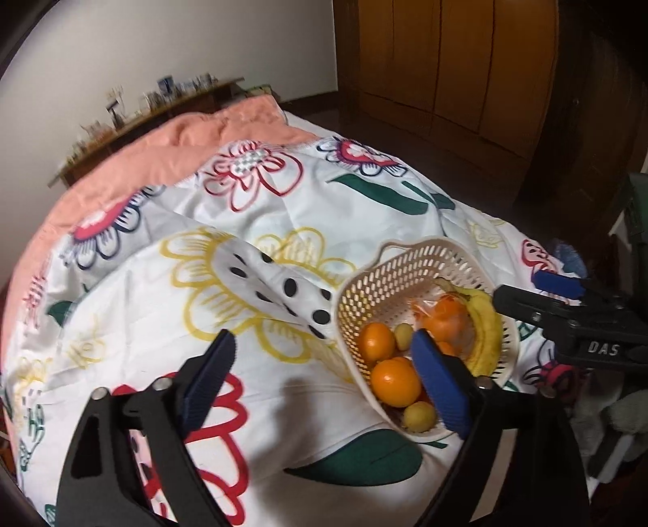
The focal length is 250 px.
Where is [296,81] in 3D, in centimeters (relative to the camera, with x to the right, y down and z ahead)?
(-30.0, -225.5, 242.7)

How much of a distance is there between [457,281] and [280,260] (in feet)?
0.697

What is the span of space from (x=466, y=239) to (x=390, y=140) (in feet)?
6.459

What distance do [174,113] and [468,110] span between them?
2.270 m

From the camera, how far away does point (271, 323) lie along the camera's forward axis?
0.187 metres

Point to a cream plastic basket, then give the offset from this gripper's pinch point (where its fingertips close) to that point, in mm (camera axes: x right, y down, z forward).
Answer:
(405, 251), offset (80, -48, 97)

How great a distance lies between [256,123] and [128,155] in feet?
1.469

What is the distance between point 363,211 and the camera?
33.6 cm

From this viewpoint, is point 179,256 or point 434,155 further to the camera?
point 434,155

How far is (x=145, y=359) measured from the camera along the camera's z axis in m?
0.149

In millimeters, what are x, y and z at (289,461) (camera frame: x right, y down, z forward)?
(-17, 105, 103)

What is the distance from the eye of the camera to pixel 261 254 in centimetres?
28.9

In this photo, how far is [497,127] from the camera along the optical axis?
105.8 cm

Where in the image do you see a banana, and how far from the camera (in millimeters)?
(484, 328), 195 millimeters

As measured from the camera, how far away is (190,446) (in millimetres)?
110

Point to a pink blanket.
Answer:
(182,142)

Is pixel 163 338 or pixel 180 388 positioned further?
pixel 163 338

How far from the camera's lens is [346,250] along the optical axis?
0.310 m

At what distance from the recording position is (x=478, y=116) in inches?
44.61

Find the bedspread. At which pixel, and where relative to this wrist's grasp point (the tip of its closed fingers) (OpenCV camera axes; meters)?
(283, 211), offset (-0.055, -0.114, 0.224)

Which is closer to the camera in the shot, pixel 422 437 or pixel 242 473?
pixel 242 473
